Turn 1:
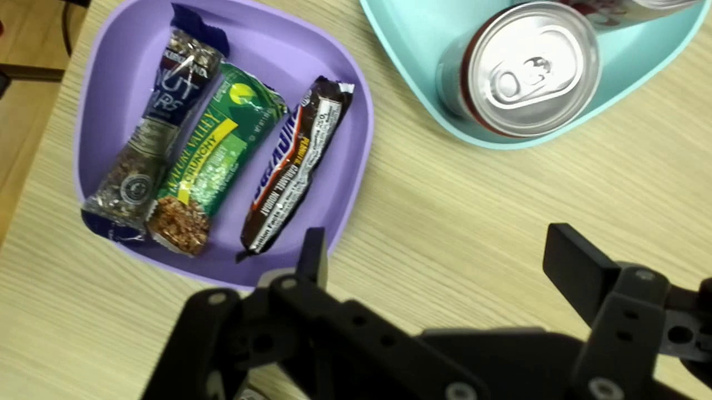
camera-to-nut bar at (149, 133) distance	25.8 cm
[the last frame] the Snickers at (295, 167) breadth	2.9 cm
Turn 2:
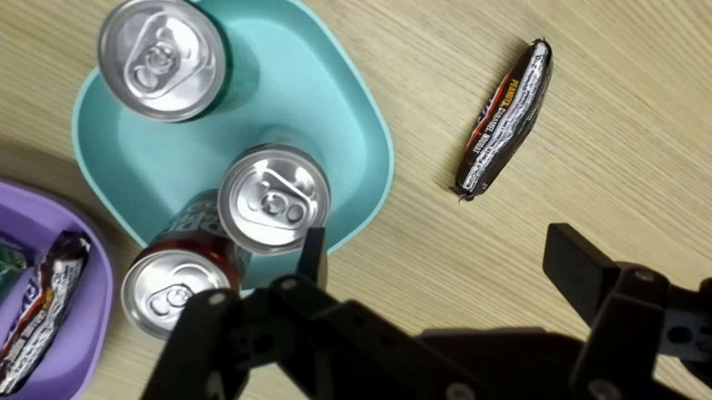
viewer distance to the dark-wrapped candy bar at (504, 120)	29.0 cm
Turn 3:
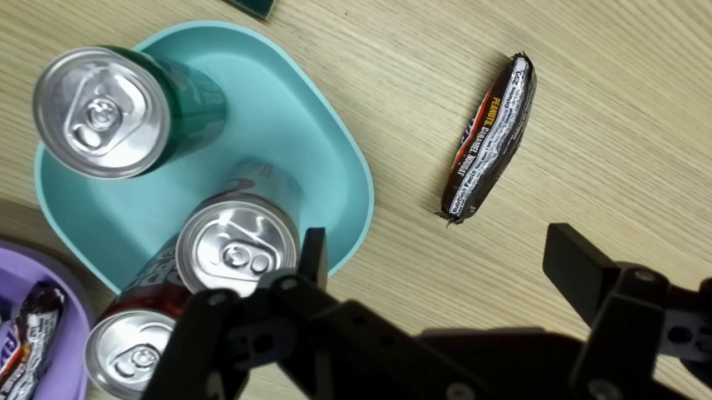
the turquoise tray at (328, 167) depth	29.0 cm
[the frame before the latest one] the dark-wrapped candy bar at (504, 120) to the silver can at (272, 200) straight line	18.1 cm
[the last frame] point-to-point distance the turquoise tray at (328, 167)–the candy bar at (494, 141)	11.5 cm
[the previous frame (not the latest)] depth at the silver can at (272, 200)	19.7 cm
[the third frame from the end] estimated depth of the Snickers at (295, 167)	26.2 cm
